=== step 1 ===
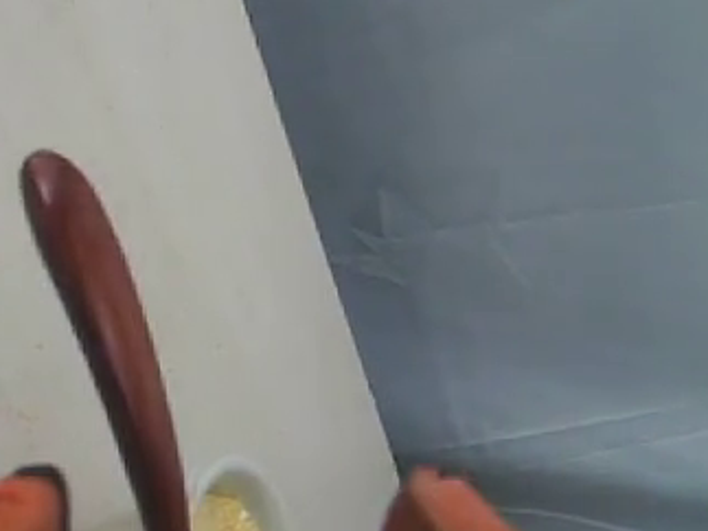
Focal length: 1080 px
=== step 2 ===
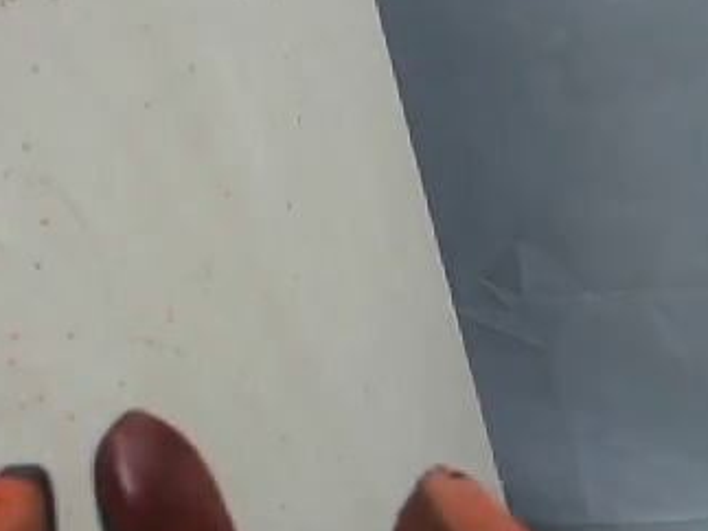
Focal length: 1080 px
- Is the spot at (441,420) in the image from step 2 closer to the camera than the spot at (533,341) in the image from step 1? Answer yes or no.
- yes
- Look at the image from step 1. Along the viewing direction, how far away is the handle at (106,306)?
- 15.7 cm
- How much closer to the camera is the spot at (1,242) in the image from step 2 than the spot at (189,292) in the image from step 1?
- 20.4 cm
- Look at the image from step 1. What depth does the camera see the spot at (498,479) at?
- 89.9 cm
